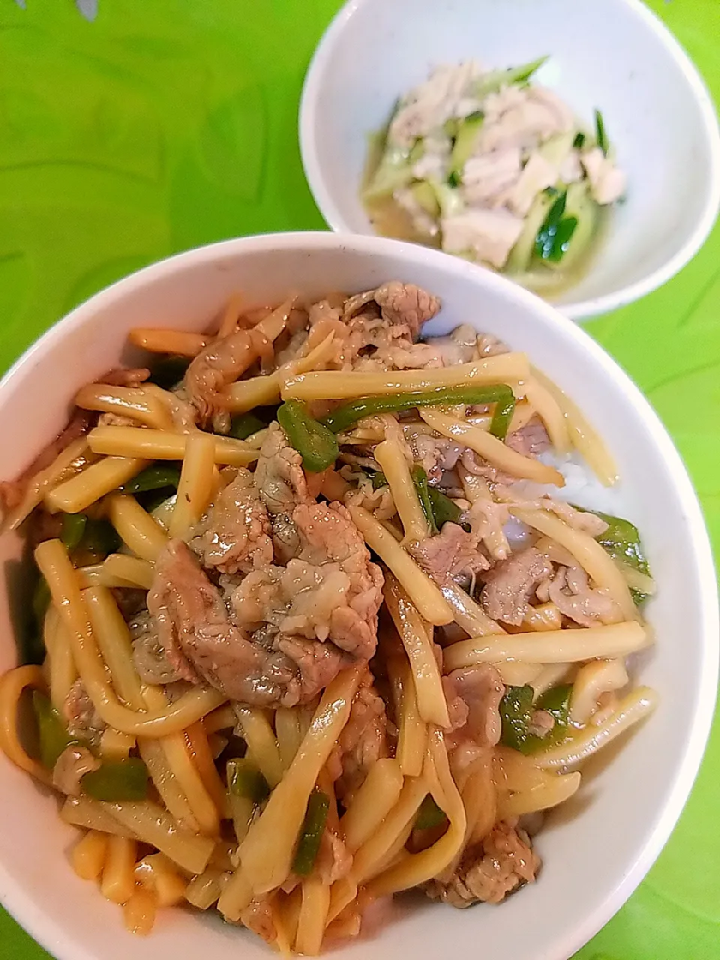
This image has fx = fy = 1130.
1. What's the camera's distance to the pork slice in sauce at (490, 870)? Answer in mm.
~237mm.
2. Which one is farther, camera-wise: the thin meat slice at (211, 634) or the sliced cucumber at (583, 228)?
The sliced cucumber.
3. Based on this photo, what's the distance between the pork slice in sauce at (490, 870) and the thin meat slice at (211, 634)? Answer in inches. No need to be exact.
~3in.
